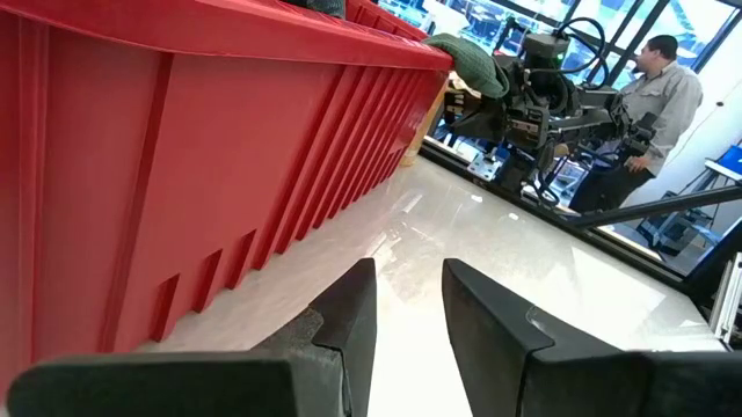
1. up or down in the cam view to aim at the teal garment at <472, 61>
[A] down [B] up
B
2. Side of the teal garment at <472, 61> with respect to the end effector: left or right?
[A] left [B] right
B
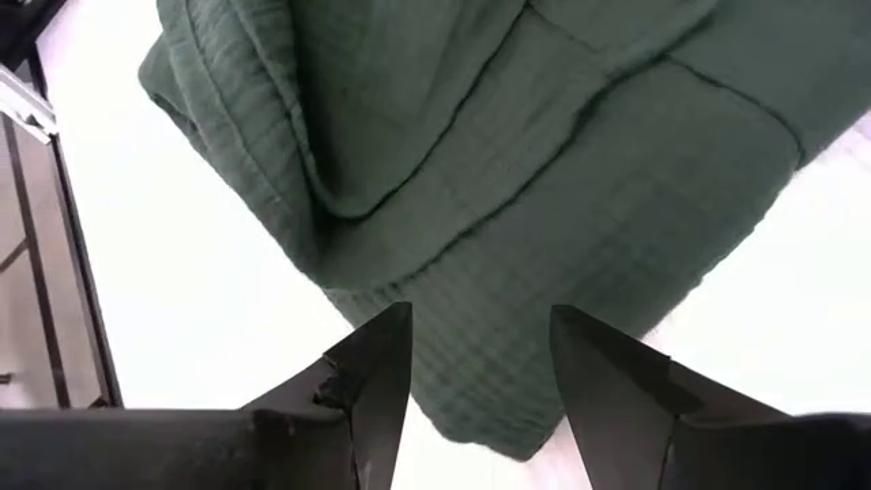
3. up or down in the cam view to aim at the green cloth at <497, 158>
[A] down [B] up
B
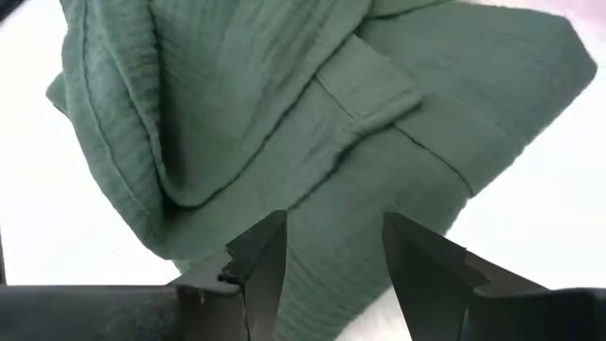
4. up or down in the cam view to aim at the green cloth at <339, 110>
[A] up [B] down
A
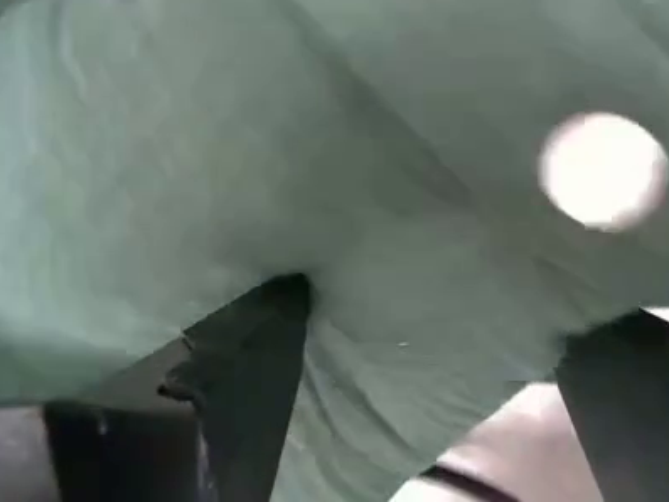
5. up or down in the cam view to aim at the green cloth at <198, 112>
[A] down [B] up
B
